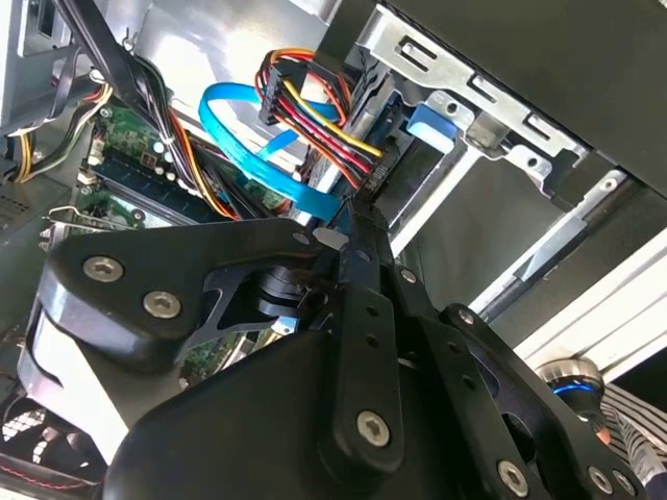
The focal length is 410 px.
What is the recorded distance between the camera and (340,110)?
0.661ft

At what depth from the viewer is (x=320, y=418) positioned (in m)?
0.069

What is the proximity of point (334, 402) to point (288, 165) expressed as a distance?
0.269 meters

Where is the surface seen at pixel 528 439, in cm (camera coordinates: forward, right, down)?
(9.9, 4.8, 4.7)

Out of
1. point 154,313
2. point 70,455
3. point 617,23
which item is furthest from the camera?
point 70,455

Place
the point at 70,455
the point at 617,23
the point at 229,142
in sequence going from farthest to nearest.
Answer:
1. the point at 70,455
2. the point at 229,142
3. the point at 617,23

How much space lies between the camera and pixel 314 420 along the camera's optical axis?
0.070 m

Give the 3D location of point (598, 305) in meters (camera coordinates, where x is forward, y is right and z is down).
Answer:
(0.377, 0.246, 0.054)

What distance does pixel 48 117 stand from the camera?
0.231 m

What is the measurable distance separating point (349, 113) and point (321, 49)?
3.34 inches

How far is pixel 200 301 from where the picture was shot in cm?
8.1

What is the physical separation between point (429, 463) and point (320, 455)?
2.2 cm

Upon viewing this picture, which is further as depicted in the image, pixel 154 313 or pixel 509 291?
pixel 509 291

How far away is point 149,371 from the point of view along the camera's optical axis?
0.072 metres

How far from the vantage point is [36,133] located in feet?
1.036

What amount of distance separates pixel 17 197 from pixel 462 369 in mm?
351

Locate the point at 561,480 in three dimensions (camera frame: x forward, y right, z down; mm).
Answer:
(84, 47, 48)

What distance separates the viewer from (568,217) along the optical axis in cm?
14.7

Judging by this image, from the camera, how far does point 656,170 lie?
0.420 feet

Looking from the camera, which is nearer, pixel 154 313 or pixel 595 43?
pixel 154 313

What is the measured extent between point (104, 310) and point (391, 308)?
60mm

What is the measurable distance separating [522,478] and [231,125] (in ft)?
0.969

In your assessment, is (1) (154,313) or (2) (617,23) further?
(2) (617,23)
